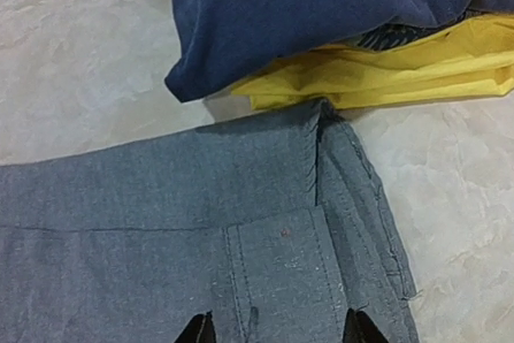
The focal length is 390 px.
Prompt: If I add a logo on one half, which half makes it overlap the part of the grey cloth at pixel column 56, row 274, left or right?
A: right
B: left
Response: B

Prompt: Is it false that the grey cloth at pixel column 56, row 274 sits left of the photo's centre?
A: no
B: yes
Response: A

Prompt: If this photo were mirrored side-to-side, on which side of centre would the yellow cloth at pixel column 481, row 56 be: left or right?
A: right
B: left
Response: B

